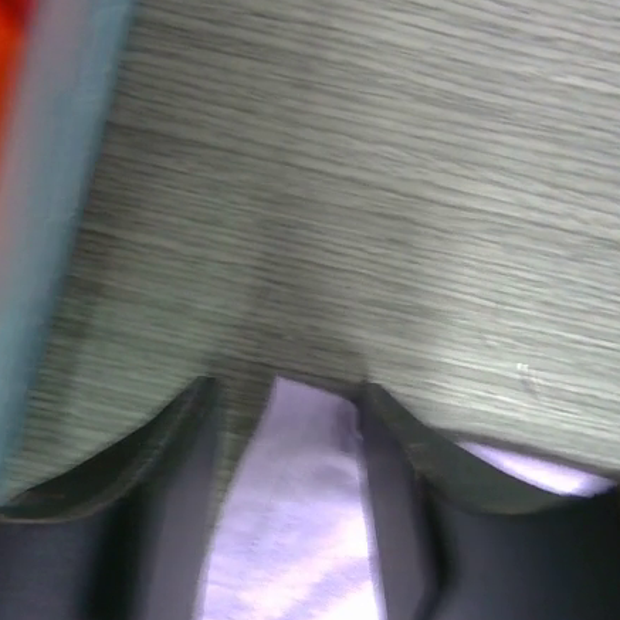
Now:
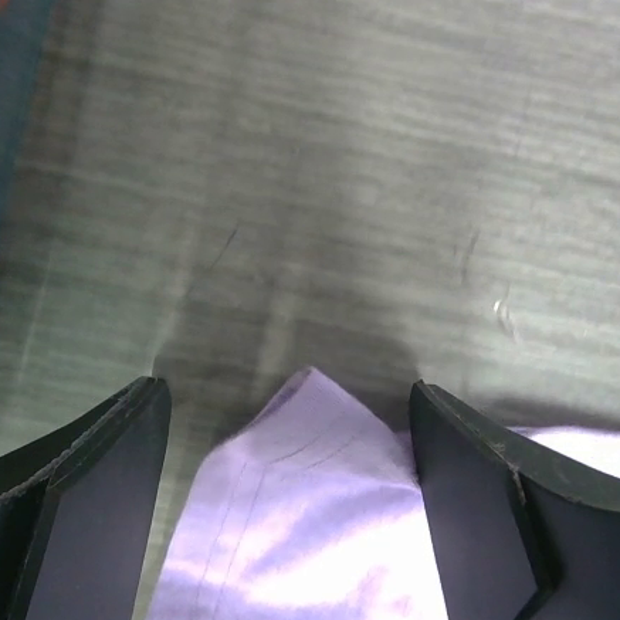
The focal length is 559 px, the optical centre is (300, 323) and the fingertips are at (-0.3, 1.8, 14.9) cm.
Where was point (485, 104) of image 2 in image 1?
[515, 172]
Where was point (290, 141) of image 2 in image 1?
[323, 204]
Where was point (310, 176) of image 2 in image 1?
[341, 238]
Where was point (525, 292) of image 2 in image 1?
[551, 355]
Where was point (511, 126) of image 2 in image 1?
[540, 194]
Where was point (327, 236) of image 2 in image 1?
[358, 297]
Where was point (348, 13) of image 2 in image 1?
[381, 83]
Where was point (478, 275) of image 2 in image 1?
[503, 336]
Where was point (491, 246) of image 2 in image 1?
[518, 308]
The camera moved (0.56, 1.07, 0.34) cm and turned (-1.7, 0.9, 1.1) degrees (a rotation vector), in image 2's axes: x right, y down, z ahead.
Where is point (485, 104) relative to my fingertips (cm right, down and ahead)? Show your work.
Match in image 1: (515, 172)
Lens distortion: small
Without the rotation = (515, 172) rotated by (1.7, -0.9, -1.1) degrees = (504, 151)
Shift in y = 151 - 104 = 47 px
Pixels from centre = 151 - 323 = -172 px
Depth = (focal length * move down - pixels from centre * move ahead) / shift = (559 * 1.07 - (-172) * 0.34) / 47 = (598.13 - (-58.48)) / 47 = 656.61 / 47 = 14.0 cm
Right of the camera = (x - centre x) * depth / focal length = (485 - 300) * 14.0 / 559 = 4.6 cm
Down from the camera = (y - centre y) * depth / focal length = (104 - 323) * 14.0 / 559 = -5.5 cm
Offset = (right, down, depth) - fingertips = (4.6, -5.5, 14.0) - (-0.3, 1.8, 14.9) = (4.9, -7.3, -0.9) cm
Between the fingers? no
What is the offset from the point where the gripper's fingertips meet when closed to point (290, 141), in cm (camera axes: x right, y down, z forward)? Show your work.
Match in image 1: (323, 204)
Lens distortion: small
Without the rotation = (323, 204) rotated by (1.7, -0.9, -1.1) degrees = (312, 186)
Shift in y = 186 - 141 = 45 px
Pixels from centre = 186 - 323 = -137 px
Depth = (focal length * move down - pixels from centre * move ahead) / shift = (559 * 1.07 - (-137) * 0.34) / 45 = (598.13 - (-46.58)) / 45 = 644.71 / 45 = 14.3 cm
Right of the camera = (x - centre x) * depth / focal length = (290 - 300) * 14.3 / 559 = -0.3 cm
Down from the camera = (y - centre y) * depth / focal length = (141 - 323) * 14.3 / 559 = -4.7 cm
Offset = (right, down, depth) - fingertips = (-0.3, -4.7, 14.3) - (-0.3, 1.8, 14.9) = (0.0, -6.5, -0.6) cm
Between the fingers? no
